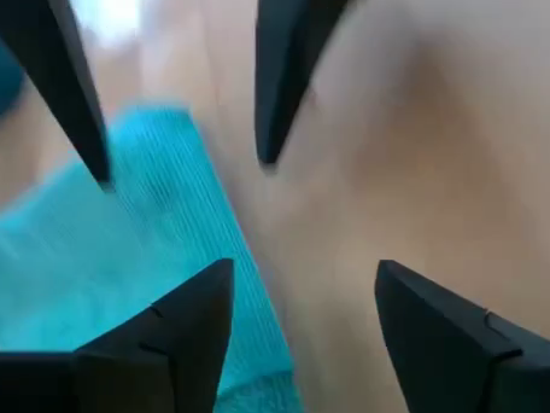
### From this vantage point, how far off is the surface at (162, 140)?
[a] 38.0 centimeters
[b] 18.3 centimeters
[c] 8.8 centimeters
b

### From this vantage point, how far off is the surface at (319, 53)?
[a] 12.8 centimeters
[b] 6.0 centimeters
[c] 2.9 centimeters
a

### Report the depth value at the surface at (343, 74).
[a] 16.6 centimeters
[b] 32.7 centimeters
a

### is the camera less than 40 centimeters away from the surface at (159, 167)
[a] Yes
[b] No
a

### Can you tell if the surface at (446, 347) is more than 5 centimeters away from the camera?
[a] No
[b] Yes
b

